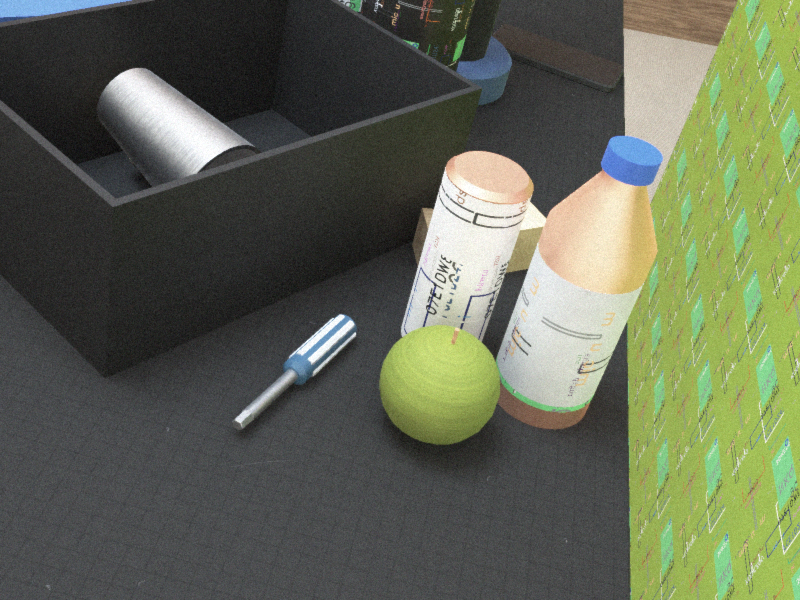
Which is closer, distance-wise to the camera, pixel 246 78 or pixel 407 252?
pixel 407 252

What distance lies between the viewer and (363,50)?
775mm

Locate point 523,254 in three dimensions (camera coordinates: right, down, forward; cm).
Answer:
(9.1, -3.3, 75.7)

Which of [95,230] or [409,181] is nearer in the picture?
[95,230]

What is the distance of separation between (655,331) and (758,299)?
19.26 inches

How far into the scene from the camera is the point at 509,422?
63.5 centimetres

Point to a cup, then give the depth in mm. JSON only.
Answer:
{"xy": [165, 128], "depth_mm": 626}

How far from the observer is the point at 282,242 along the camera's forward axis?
64.5 centimetres

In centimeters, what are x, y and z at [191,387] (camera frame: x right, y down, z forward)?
(-12.2, 5.1, 60.1)

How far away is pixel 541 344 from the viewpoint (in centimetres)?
60.3

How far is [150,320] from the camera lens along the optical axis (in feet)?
1.944

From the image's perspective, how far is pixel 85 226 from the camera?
0.546 m

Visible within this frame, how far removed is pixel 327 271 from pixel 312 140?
11.8cm

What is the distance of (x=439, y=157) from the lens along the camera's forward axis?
0.727 metres

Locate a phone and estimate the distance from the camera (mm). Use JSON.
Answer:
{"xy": [559, 58], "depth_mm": 1071}

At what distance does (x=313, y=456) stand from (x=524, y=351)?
14.0 centimetres

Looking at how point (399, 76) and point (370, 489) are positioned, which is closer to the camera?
point (370, 489)

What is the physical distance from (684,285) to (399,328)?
111.1 centimetres

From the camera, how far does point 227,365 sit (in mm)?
622
